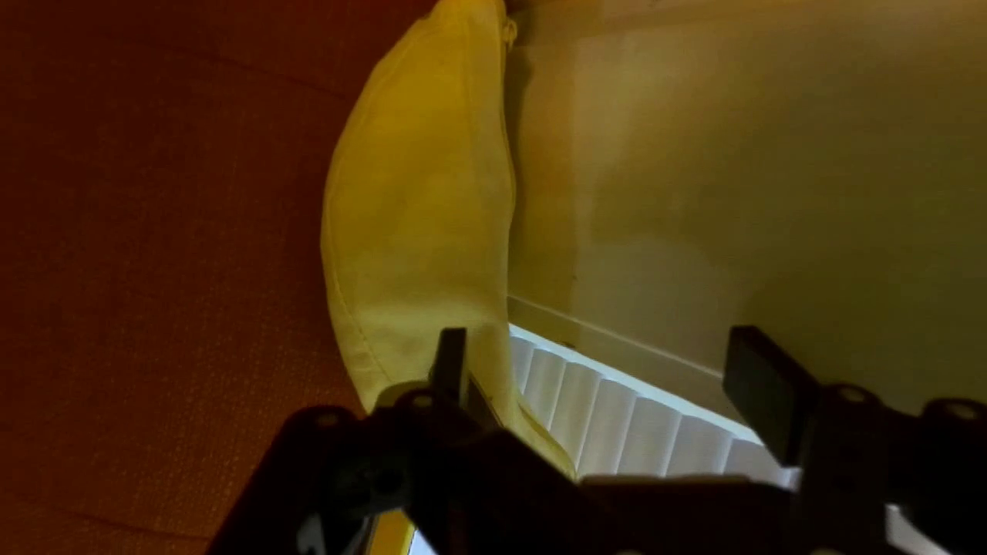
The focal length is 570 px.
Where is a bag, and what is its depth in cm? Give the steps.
Position in the image: (420, 201)
Edge pixels: (322, 261), (509, 236)
Span in the image = √((509 - 322)² + (261 - 236)²) = 189 px
Real span ≈ 6.6 cm
Distance from the camera = focal length · real span / span in the image = 570 · 6.6 / 189 = 19.9 cm
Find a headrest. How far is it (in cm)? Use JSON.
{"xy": [170, 232], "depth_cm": 22.1}
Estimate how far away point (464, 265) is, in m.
0.20
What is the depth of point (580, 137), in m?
0.21
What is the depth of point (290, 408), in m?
0.23
